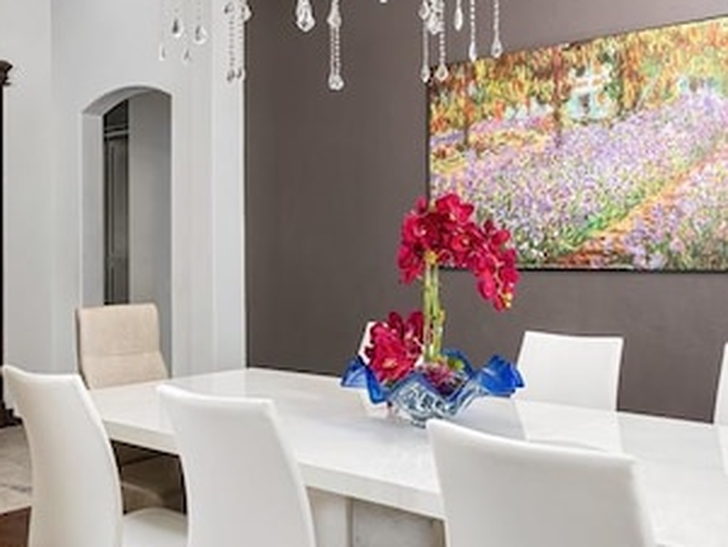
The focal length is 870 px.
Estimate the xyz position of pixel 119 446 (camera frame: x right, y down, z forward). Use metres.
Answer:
(-0.94, 0.66, 3.24)

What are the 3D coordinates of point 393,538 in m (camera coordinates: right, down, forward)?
(0.07, 0.68, 2.26)

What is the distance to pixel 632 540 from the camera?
124 centimetres

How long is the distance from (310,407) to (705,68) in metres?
2.00

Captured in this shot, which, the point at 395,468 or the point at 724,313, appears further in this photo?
the point at 724,313

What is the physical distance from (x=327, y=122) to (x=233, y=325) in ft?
4.18

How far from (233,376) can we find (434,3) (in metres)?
1.56

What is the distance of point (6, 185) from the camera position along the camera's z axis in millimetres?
5856

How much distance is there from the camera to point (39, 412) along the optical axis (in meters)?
2.12

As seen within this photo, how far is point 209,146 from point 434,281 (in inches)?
109

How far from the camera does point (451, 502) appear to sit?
1.43 m

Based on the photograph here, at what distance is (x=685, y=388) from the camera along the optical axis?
11.6ft

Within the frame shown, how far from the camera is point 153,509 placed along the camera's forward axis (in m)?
2.63

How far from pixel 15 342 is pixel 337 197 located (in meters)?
2.86

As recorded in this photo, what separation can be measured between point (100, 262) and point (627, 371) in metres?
4.05

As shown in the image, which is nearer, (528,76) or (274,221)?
(528,76)

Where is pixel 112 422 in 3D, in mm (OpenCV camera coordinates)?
(-702, 413, 2356)

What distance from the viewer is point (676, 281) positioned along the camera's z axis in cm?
351

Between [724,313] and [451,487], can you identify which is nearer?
[451,487]

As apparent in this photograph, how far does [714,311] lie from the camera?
3431 millimetres

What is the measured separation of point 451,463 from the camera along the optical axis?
1.40m

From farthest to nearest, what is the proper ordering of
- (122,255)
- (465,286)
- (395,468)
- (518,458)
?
(122,255) > (465,286) > (395,468) > (518,458)

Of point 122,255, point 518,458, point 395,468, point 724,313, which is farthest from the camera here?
point 122,255
